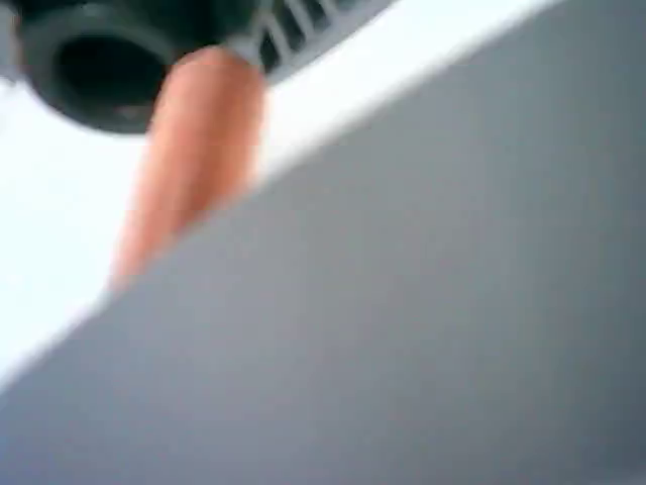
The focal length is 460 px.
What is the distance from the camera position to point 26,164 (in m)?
0.399

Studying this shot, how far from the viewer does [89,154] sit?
400 millimetres

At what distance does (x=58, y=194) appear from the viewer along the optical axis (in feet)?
1.206

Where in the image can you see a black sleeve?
(96, 63)

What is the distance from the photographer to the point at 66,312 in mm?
290

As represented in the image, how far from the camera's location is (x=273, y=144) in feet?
1.036

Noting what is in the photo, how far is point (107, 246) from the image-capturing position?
323 mm

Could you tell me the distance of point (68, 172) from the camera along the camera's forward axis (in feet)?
1.264

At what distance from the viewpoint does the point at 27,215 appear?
1.163 ft
